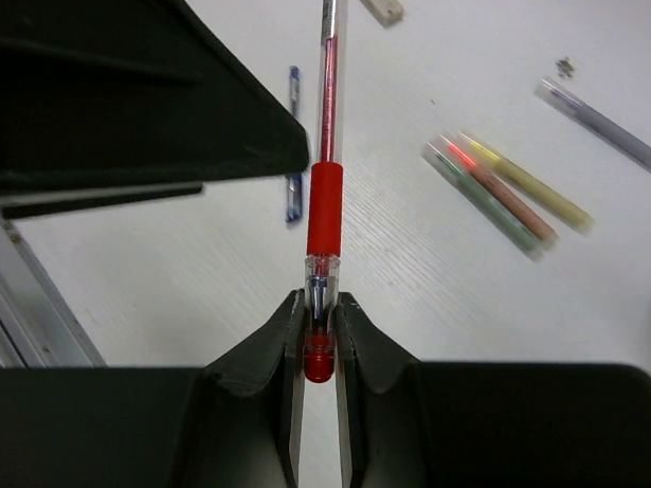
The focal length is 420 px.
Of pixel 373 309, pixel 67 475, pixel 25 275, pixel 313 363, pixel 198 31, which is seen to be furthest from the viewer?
pixel 25 275

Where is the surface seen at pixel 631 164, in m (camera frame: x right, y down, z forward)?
(0.237, -0.062, 0.323)

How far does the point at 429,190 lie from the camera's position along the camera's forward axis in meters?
0.33

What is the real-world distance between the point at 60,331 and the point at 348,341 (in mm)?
305

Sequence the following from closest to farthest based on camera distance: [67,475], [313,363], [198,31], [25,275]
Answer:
[67,475]
[198,31]
[313,363]
[25,275]

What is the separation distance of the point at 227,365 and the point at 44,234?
338 mm

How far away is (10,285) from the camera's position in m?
0.33

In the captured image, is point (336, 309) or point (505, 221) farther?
point (505, 221)

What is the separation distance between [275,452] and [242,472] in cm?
1.1

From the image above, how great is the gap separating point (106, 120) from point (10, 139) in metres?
0.02

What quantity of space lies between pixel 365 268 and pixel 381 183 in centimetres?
7.1

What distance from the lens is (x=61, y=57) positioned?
0.08 meters

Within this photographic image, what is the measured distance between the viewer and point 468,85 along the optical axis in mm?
357

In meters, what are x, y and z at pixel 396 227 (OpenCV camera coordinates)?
(0.054, -0.013, 0.320)

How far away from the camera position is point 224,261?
320 mm

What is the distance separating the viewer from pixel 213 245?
0.33 metres

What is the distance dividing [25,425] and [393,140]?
339 millimetres

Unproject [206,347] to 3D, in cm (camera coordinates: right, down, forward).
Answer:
(-8.6, 7.5, 30.0)

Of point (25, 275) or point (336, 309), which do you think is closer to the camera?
point (336, 309)

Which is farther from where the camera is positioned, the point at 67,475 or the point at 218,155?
the point at 218,155

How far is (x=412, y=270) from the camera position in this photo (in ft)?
1.01

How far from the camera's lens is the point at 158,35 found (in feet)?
0.29

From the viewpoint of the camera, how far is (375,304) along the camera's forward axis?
0.990 ft
